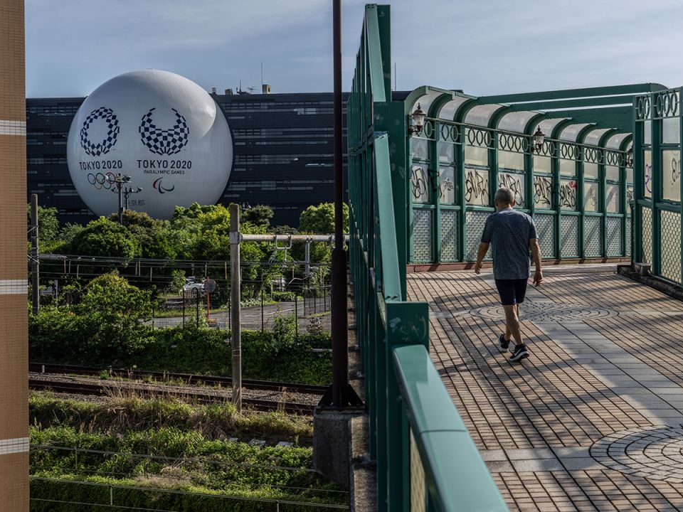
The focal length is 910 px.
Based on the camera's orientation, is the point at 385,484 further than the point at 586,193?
No

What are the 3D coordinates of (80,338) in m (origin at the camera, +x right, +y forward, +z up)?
(-9.25, 32.04, -2.93)

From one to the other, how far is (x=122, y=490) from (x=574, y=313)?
10447 millimetres

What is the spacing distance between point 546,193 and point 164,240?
3300cm

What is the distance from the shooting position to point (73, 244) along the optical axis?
45500 millimetres

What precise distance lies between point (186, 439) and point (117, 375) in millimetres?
9697

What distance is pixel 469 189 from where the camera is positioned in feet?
53.6

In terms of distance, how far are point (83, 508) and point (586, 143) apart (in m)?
12.7

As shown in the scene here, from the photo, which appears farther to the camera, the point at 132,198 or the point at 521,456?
the point at 132,198

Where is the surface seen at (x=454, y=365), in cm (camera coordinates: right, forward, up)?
(94, 758, -91)

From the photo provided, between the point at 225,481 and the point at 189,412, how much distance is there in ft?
14.6

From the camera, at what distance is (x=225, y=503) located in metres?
16.3

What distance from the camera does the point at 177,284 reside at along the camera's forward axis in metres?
43.7

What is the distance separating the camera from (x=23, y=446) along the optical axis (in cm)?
1304

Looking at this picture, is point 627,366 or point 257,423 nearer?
point 627,366

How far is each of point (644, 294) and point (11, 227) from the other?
8872 millimetres

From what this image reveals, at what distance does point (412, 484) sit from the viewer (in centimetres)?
251

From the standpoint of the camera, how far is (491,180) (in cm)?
1671

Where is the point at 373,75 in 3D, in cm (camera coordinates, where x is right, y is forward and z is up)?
(18, 502, 100)

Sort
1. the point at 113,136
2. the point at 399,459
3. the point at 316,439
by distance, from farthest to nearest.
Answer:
the point at 113,136 > the point at 316,439 > the point at 399,459

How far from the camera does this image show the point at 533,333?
357 inches

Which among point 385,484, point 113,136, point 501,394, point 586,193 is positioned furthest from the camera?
point 113,136

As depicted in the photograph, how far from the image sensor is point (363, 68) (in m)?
6.80
